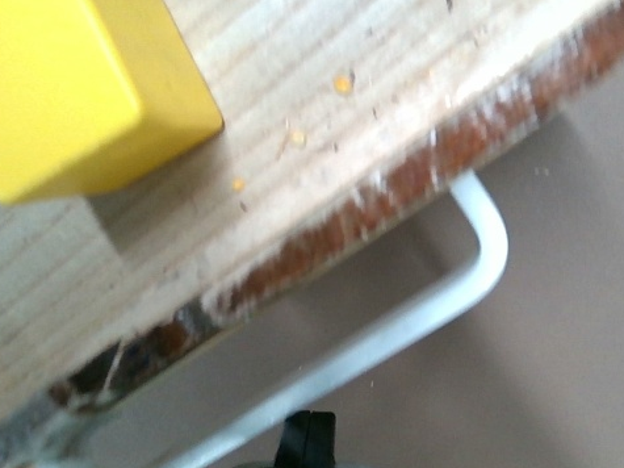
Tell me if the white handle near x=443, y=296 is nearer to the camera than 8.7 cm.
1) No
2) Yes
1)
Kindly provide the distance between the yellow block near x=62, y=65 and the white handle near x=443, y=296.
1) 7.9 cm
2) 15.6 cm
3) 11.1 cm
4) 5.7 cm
3)
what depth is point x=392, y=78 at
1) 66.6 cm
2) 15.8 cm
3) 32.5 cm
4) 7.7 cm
2)
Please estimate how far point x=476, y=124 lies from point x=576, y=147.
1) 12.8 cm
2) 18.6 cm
2)
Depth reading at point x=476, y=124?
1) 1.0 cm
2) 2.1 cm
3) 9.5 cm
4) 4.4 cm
3)
